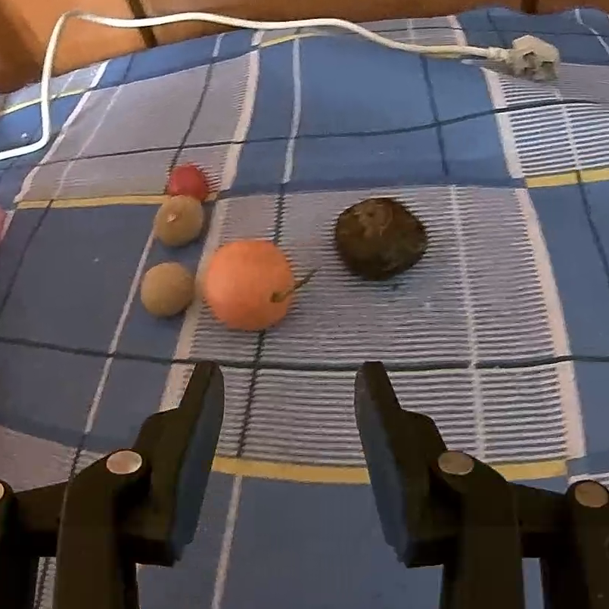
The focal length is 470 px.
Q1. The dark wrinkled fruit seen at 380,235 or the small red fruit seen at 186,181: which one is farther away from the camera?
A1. small red fruit

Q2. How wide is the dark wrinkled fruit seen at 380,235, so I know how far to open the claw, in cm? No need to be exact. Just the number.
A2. 4

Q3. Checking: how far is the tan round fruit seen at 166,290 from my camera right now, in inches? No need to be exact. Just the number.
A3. 9

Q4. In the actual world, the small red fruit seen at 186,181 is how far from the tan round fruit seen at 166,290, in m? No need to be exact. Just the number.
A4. 0.07

